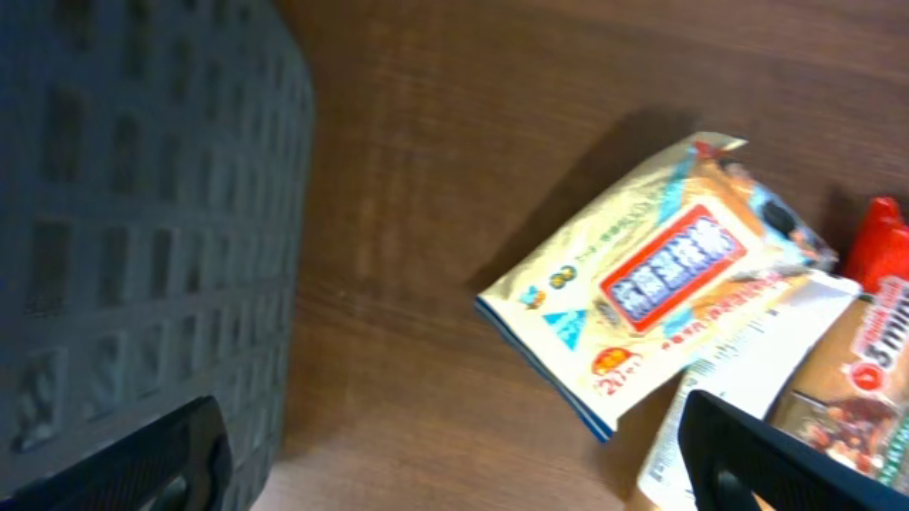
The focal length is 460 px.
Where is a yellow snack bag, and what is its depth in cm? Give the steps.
Pixel: (686, 250)
Opposite edges: (538, 368), (766, 189)
Size in pixels = sqrt((766 - 538)^2 + (368 - 189)^2) = 290 px
Actual size ≈ 18.4 cm
Depth = focal length * actual size / size in pixels = 460 * 18.4 / 290 = 29.2 cm
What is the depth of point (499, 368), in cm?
35.1
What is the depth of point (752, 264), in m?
0.278
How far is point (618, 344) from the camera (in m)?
0.309
